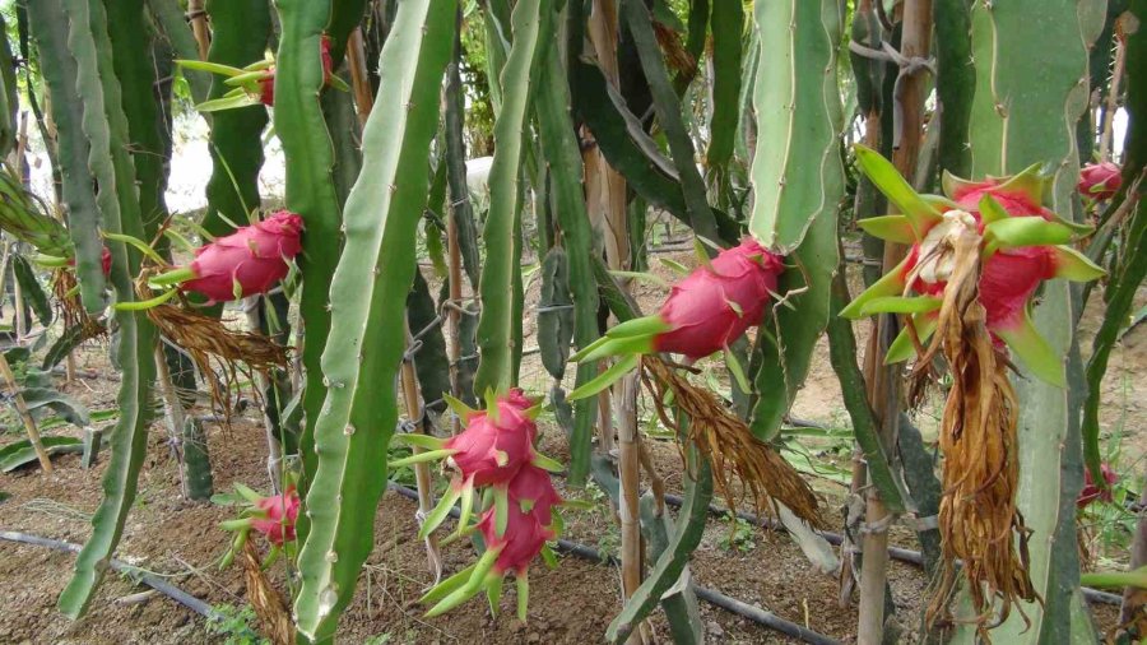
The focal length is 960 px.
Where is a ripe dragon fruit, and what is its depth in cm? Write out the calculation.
Location: (1002, 255)
Opposite edges: (862, 222), (1099, 275)
Apparent size = √((1099 - 862)² + (275 - 222)²) = 243 px
True size ≈ 15.0 cm
Depth = focal length × true size / apparent size = 960 × 15.0 / 243 = 59.3 cm
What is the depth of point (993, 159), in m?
0.683
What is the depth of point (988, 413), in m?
0.572
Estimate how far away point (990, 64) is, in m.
0.699
